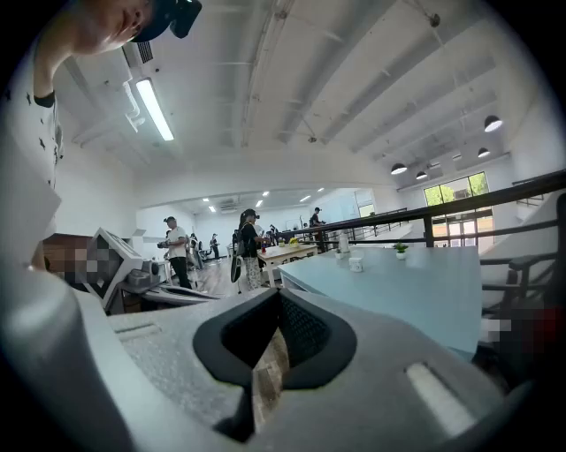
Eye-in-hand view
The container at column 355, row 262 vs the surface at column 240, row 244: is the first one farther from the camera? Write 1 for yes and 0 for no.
0
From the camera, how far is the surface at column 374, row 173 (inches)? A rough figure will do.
The depth is 185 inches.
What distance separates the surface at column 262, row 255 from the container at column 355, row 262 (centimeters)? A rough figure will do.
I get 148 centimeters.
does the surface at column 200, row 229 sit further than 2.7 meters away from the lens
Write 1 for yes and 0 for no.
1
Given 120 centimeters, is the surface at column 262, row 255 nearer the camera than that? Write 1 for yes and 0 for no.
0
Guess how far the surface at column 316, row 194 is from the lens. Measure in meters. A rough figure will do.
5.39 meters, roughly.
